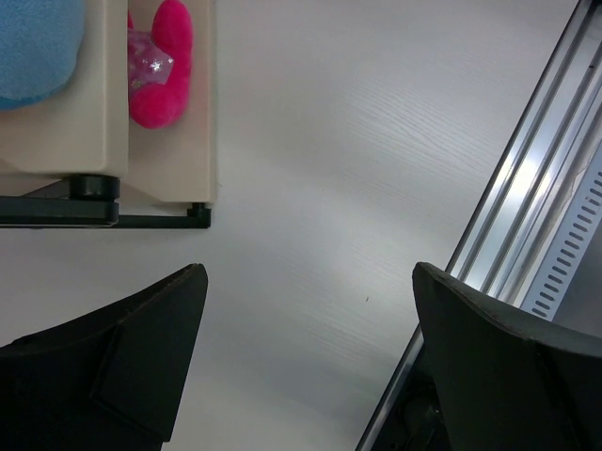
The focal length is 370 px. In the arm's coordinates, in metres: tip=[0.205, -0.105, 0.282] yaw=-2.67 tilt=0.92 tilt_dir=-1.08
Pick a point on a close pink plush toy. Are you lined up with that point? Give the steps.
Close pink plush toy: pixel (157, 103)
Where the gripper would land if it went straight down: (317, 255)
Gap right in the picture ≈ -0.141 m
Gap up in the picture ≈ 0.138 m
Picture right, in the arm's axes = (cos(yaw), sin(yaw)) = (cos(-2.67), sin(-2.67)) = (-0.891, -0.454)
Picture up, in the arm's axes = (-sin(yaw), cos(yaw)) = (0.454, -0.891)
Move = gap right × picture right + gap up × picture up = -0.141 × (-0.891, -0.454) + 0.138 × (0.454, -0.891) = (0.188, -0.059) m
Goal = tip + move = (0.205, -0.105) + (0.188, -0.059) = (0.393, -0.164) m
Distance to move = √(0.188² + (-0.059)²) = 0.197 m
Lined up (within 0.02 m)? 0.197 ≥ 0.02, so no
